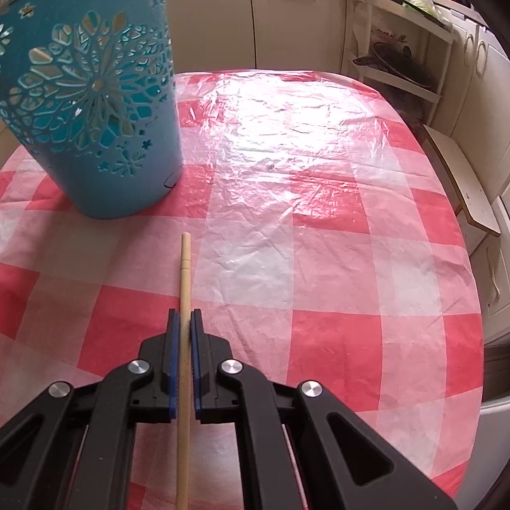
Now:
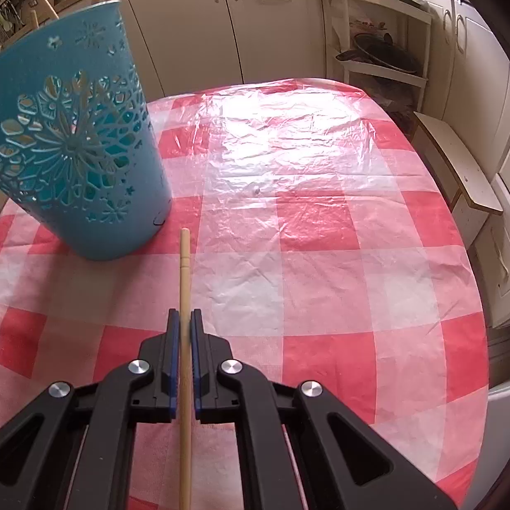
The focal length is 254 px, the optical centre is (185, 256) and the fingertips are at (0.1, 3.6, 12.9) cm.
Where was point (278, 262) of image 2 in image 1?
[290, 235]
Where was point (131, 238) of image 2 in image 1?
[139, 198]
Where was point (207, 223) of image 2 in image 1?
[219, 191]
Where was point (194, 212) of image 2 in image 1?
[206, 179]
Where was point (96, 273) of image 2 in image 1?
[97, 231]
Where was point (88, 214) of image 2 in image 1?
[101, 163]
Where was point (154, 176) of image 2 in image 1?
[172, 135]
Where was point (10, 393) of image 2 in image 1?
out of view
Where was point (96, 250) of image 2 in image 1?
[101, 205]
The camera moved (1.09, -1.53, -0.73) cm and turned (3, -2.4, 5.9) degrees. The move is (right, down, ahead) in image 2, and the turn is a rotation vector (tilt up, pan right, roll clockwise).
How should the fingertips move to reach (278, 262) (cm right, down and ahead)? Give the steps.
Match in image 1: (290, 235)
Lens distortion: too large to triangulate
Depth ~ 14.9 cm
Right of the camera ~ 5.7 cm
Down from the camera ~ 0.4 cm
Offset = (right, down, depth) - fingertips = (5.7, 0.4, 14.9) - (0.1, 3.6, 12.9) = (5.6, -3.2, 2.0) cm
Between the fingers? no
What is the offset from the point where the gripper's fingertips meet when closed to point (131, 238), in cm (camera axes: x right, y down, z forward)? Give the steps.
Match in image 1: (139, 198)
Lens distortion: too large to triangulate
Depth ~ 17.2 cm
Right of the camera = (x - centre x) * depth / focal length = (131 - 185) * 17.2 / 254 = -3.7 cm
Down from the camera = (y - centre y) * depth / focal length = (238 - 256) * 17.2 / 254 = -1.2 cm
Offset = (right, down, depth) - fingertips = (-3.7, -1.2, 17.2) - (0.1, 3.6, 12.9) = (-3.8, -4.8, 4.3) cm
Between the fingers? no
